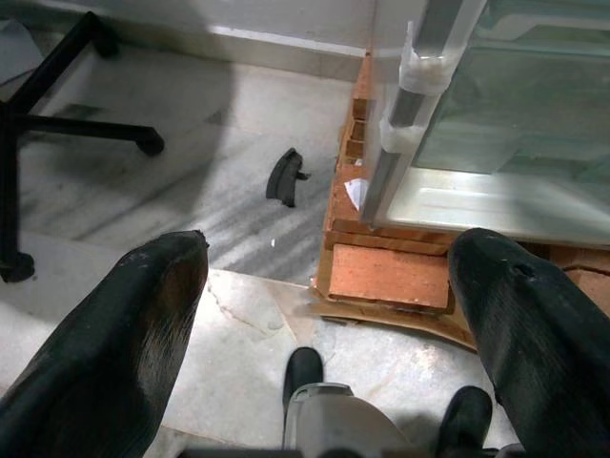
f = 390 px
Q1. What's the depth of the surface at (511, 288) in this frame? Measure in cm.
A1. 7.2 centimeters

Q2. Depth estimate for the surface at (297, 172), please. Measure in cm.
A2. 79.5 centimeters

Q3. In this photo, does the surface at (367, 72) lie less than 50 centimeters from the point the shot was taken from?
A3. no

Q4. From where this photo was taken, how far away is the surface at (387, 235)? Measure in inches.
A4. 23.5 inches

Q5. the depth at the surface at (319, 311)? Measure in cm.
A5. 63.7 centimeters

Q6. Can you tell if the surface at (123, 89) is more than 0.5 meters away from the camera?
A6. yes

